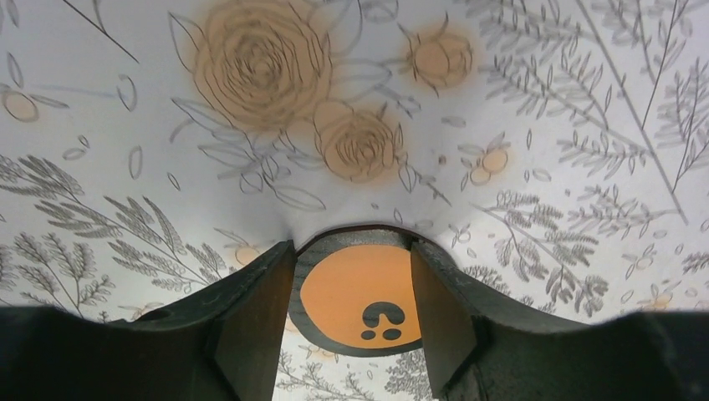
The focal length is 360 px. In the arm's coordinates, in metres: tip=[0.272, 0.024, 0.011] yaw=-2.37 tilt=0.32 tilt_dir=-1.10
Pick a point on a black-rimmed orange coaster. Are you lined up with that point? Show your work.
Black-rimmed orange coaster: at (353, 302)
Spot straight below the gripper: (350, 246)
Offset right in the image ≈ 0.001 m
Offset up in the image ≈ -0.033 m
Image right, in the arm's axes = (cos(yaw), sin(yaw)) = (cos(-2.37), sin(-2.37)) = (-0.717, -0.697)
Image up, in the arm's axes = (-sin(yaw), cos(yaw)) = (0.697, -0.717)
Move = offset right · image right + offset up · image up = 0.001 · (-0.717, -0.697) + (-0.033) · (0.697, -0.717) = (-0.024, 0.023) m
New position = tip + move = (0.272, 0.024) + (-0.024, 0.023) = (0.248, 0.047) m
Length of the move = √((-0.024)² + 0.023²) = 0.033 m
Lined up (within 0.02 m)? 0.033 ≥ 0.02, so no
